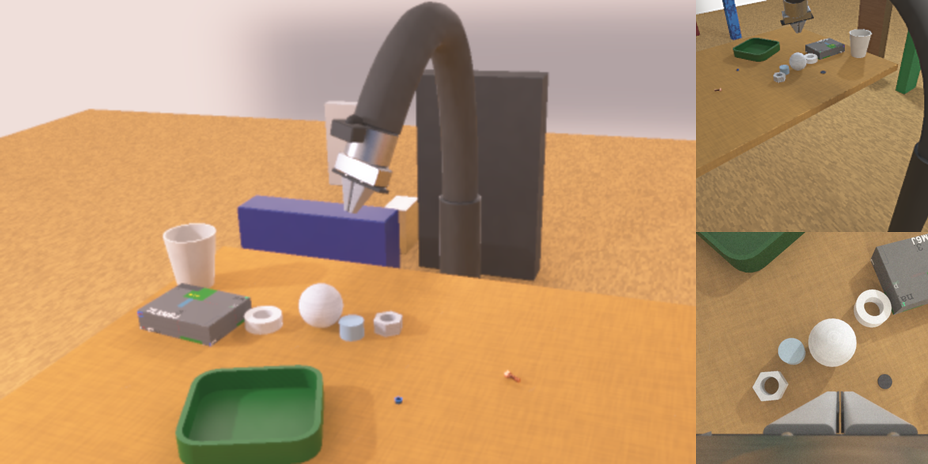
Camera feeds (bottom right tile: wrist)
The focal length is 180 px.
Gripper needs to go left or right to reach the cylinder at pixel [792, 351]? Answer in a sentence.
The side of the gripper that the cylinder at pixel [792, 351] is on is the left.
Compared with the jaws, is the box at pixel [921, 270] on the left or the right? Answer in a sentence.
For alignment with the box at pixel [921, 270], the direction of travel is right.
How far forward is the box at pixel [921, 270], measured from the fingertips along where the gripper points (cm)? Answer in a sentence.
The remaining forward travel before the fingers are even with the box at pixel [921, 270] is 20.6 cm.
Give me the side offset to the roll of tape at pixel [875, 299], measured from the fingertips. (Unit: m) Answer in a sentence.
Laterally, the roll of tape at pixel [875, 299] lies away from the gripper tips by 0.058 m to the right.
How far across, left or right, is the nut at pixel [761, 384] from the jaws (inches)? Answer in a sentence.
The side offset from the fingertips to the nut at pixel [761, 384] works out to 4.3 in to the left.
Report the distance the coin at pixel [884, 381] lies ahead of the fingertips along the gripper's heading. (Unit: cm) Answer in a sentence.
In the pointing direction, the distance still to close between the jaws and the coin at pixel [884, 381] is 16.9 cm.
